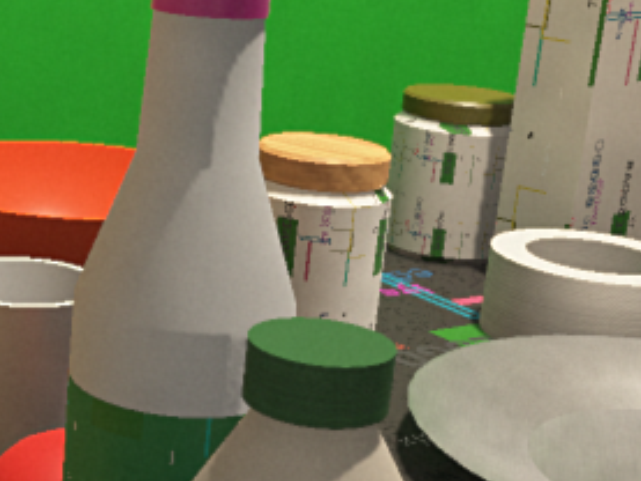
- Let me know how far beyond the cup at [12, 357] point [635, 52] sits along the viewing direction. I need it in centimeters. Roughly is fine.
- 39 centimeters
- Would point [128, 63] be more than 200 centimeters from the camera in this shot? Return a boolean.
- false
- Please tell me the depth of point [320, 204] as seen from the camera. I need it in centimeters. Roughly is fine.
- 63 centimeters
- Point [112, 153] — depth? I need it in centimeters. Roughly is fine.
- 91 centimeters
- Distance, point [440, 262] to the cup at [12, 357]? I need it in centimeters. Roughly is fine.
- 48 centimeters
